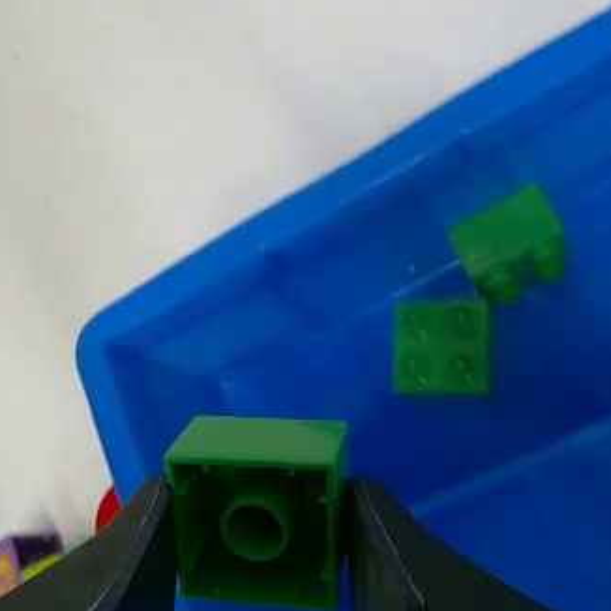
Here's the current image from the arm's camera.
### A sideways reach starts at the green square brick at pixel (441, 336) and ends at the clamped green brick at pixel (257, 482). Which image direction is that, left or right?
left

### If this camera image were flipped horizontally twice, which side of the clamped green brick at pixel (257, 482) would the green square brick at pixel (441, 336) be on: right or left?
right

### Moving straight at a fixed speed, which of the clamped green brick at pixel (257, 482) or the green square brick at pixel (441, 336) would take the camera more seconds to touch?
the green square brick

